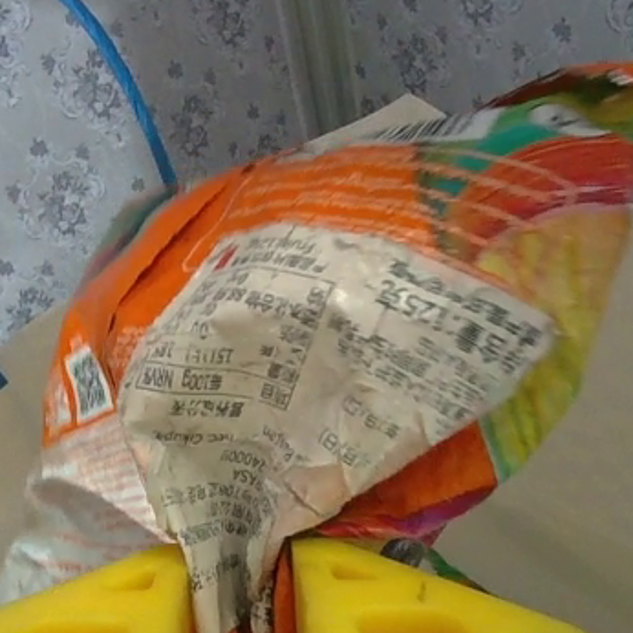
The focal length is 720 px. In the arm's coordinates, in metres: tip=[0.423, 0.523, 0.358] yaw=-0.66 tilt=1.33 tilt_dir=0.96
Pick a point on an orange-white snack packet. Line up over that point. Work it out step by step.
Orange-white snack packet: pixel (326, 348)
Spot straight below the gripper: (244, 573)
Error right in the picture ≈ 0.016 m
Error up in the picture ≈ 0.010 m
Picture right, in the arm's axes = (cos(yaw), sin(yaw)) = (cos(-0.66), sin(-0.66)) = (0.790, -0.613)
Picture up, in the arm's axes = (-sin(yaw), cos(yaw)) = (0.613, 0.790)
Move = error right * picture right + error up * picture up = 0.016 * (0.790, -0.613) + 0.010 * (0.613, 0.790) = (0.019, -0.002) m
Target = tip + move = (0.423, 0.523) + (0.019, -0.002) = (0.442, 0.521) m
Length of the move = sqrt(0.019^2 + (-0.002)^2) = 0.019 m
Lined up before moving (within 0.02 m)? 0.019 < 0.02, so yes
